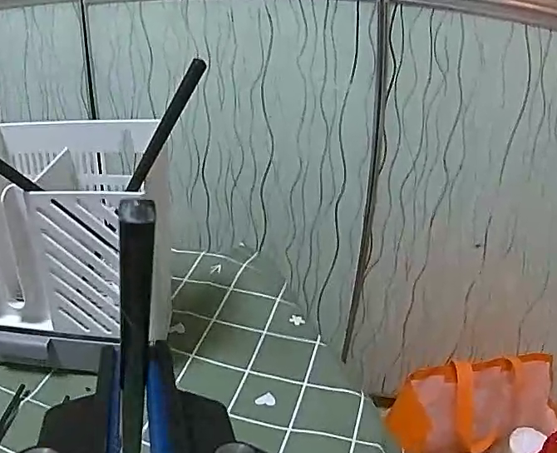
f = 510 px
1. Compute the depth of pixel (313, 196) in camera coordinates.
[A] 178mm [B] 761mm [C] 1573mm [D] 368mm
[B] 761mm
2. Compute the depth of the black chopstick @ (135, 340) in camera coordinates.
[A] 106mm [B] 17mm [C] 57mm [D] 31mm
[A] 106mm
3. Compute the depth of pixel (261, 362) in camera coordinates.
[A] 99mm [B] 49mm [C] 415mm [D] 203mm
[C] 415mm
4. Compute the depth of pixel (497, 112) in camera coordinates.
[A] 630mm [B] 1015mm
[A] 630mm
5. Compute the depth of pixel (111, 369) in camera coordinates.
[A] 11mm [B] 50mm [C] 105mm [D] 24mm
[C] 105mm
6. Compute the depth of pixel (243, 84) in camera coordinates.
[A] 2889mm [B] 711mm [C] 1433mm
[B] 711mm
